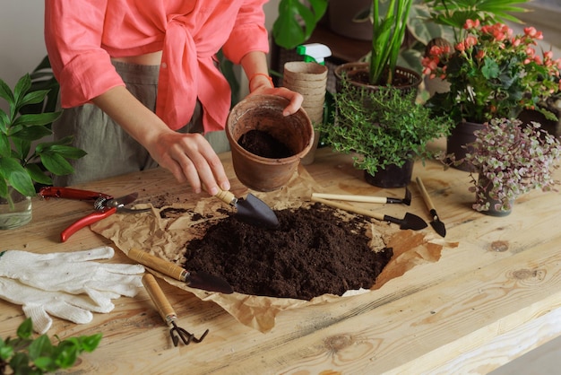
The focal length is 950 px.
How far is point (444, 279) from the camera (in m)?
1.528
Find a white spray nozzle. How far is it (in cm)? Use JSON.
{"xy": [314, 52], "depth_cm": 190.2}
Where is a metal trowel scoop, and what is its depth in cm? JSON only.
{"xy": [251, 209], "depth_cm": 159.4}
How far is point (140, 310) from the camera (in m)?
1.419
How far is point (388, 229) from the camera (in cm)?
165.3
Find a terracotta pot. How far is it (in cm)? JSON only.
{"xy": [277, 129], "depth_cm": 164.4}
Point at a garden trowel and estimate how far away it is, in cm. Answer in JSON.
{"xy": [402, 222], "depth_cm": 166.2}
